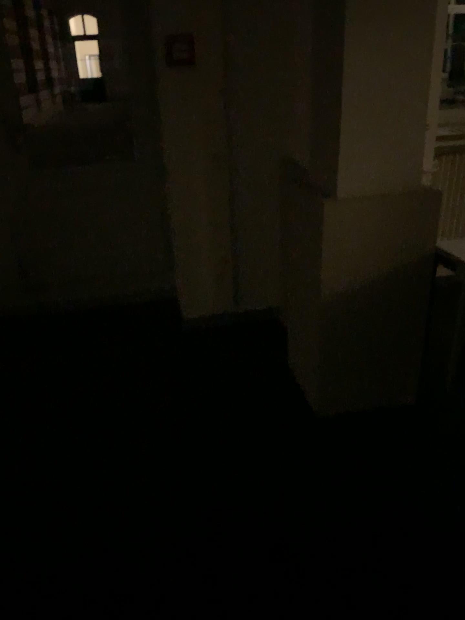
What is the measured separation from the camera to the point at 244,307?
3.19 m

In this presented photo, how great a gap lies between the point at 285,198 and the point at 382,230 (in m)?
0.97

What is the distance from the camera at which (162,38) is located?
2.49 metres

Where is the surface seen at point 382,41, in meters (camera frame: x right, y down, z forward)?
(0.52, -0.89, 1.77)

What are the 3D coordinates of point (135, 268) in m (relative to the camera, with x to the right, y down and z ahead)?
(-0.63, -0.23, 3.44)

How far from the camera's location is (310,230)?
215cm

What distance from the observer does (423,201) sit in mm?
2008

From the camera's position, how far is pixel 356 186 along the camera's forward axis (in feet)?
6.41

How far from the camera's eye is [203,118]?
262cm

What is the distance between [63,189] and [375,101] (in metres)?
2.02

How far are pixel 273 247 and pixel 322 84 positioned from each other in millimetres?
1153

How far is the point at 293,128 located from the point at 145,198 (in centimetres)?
104

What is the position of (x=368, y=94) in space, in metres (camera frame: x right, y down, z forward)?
(0.48, -0.74, 1.84)

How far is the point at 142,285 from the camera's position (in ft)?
11.5

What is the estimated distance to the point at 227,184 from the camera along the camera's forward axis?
9.31ft

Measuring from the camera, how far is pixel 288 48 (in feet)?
8.54
